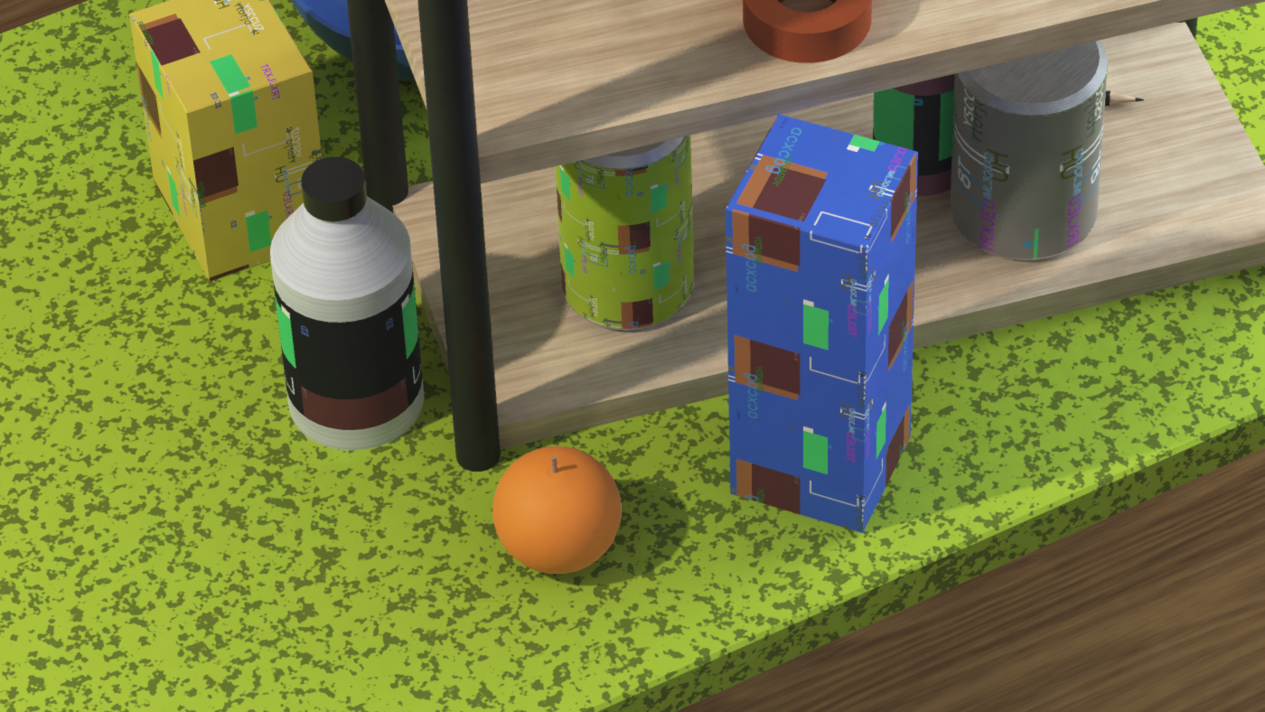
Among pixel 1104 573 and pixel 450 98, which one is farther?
pixel 1104 573

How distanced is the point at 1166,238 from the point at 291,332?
446mm

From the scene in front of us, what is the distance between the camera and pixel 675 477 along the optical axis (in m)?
2.273

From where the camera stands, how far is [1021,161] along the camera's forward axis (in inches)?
89.90

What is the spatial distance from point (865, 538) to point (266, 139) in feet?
1.176

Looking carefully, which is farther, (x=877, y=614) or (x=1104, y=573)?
(x=1104, y=573)

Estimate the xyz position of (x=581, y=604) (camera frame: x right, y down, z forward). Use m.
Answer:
(-0.024, 0.118, 2.221)

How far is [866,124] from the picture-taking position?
7.899 ft

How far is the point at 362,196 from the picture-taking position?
86.54 inches

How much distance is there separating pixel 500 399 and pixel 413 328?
0.060 m

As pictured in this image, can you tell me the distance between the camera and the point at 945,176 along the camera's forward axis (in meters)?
2.366

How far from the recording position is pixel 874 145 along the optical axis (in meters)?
2.141

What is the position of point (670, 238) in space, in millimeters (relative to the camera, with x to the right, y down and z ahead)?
(19, -57, 2274)

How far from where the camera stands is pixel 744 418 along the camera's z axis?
221.9cm

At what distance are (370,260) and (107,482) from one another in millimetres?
184

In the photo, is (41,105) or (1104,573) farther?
(1104,573)

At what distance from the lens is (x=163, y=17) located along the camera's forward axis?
7.625ft

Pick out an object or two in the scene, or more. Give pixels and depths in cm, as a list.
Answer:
- can [1029,152]: 227.8 cm
